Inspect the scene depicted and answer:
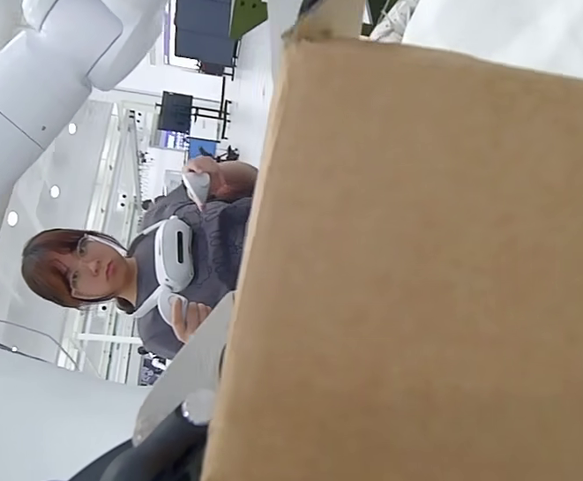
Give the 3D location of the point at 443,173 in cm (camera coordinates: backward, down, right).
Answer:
(-6.6, -1.1, 2.3)

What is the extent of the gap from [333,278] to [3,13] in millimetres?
6429

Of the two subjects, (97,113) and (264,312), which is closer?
(264,312)

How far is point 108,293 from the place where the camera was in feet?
2.859

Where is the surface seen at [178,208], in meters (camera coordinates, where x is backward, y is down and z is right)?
(-0.931, -0.076, -0.254)

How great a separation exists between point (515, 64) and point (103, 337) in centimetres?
513.3

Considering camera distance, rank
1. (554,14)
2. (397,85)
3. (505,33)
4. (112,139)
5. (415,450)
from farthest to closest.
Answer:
1. (112,139)
2. (505,33)
3. (554,14)
4. (397,85)
5. (415,450)

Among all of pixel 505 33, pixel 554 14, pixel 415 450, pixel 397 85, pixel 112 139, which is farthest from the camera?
pixel 112 139

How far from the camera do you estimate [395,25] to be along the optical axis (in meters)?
0.635

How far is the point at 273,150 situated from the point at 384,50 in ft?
0.086

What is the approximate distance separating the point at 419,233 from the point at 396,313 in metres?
0.013

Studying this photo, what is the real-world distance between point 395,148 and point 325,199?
14mm

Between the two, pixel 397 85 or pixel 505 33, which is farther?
pixel 505 33

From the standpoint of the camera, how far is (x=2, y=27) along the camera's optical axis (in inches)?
190.11

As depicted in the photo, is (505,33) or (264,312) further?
(505,33)

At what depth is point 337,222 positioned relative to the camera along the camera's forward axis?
0.062m

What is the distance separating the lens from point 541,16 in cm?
30.5

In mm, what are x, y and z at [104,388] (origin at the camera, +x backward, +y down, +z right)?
(-394, 144, -187)

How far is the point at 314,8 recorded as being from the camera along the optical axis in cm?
12.7

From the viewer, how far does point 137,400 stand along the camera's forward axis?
0.411 m

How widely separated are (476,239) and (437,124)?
2.0 cm

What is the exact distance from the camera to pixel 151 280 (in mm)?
897

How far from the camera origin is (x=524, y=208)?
0.212 feet
